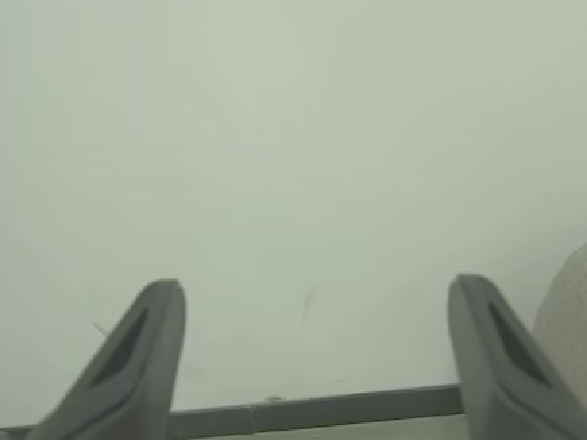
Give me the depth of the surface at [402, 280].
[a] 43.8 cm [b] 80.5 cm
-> [b]
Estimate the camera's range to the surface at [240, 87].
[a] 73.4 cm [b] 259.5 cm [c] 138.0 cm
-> [a]
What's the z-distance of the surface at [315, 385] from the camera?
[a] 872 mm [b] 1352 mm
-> [a]
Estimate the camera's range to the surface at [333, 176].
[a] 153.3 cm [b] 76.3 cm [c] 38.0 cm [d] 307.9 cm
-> [b]
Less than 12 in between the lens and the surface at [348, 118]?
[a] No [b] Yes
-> [a]
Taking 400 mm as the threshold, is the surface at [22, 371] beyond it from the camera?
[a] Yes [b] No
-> [a]
